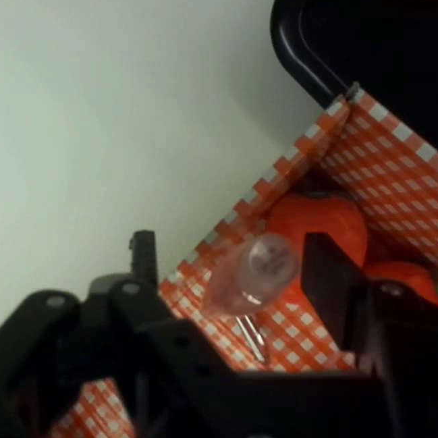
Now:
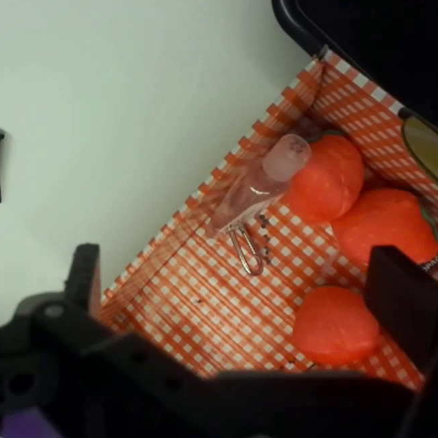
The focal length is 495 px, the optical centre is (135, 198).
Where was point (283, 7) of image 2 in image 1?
[284, 42]
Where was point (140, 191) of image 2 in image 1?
[98, 258]
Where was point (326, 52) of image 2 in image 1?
[357, 91]
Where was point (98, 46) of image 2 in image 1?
[56, 78]
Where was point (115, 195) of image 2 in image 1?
[66, 261]
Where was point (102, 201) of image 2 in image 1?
[50, 268]
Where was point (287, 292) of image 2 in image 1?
hidden
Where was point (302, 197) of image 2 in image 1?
hidden
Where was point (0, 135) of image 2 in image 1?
out of view
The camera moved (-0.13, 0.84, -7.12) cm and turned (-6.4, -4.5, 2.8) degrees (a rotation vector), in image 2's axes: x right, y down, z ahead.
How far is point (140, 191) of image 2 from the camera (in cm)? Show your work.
In image 1: (98, 258)
Lens distortion: small
With the camera's turn undone = (98, 258) rotated by (6.4, 4.5, -2.8) degrees = (139, 203)
Parallax in y = 203 - 191 = 12 px
Pixels from centre = 203 - 198 = 5 px
Depth = (focal length * move down - pixels from centre * move ahead) / parallax = (495 * 0.84 - 5 * (-7.12)) / 12 = (415.8 - (-35.6)) / 12 = 451.4 / 12 = 37.6 cm
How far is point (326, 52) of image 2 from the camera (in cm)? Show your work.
In image 1: (357, 91)
Lens distortion: small
With the camera's turn undone = (357, 91) rotated by (6.4, 4.5, -2.8) degrees = (407, 13)
Parallax in x = 407 - 326 = 81 px
Pixels from centre = 407 - 135 = 272 px
Depth = (focal length * move right - pixels from centre * move ahead) / parallax = (495 * (-0.13) - 272 * (-7.12)) / 81 = (-64.35 - (-1936.64)) / 81 = 1872.29 / 81 = 23.1 cm
